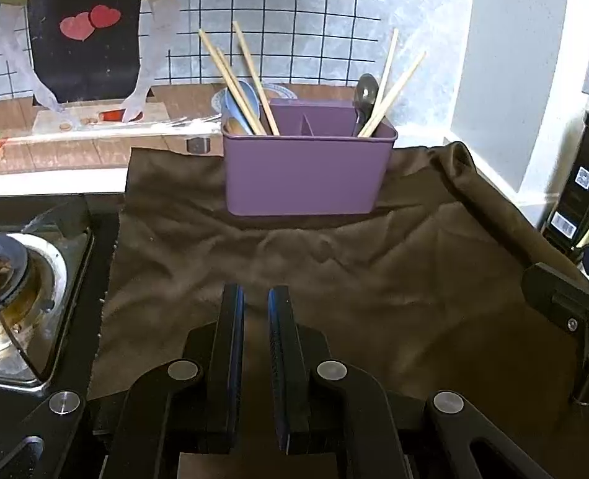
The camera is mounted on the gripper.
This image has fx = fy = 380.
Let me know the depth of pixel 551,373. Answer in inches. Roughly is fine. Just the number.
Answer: 11
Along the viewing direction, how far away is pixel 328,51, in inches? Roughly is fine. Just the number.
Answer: 18
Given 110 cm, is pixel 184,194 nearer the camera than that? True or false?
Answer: True.
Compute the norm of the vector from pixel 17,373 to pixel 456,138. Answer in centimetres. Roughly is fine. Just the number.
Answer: 63
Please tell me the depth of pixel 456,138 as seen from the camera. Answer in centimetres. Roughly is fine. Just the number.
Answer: 55
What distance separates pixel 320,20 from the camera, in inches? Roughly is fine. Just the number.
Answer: 17
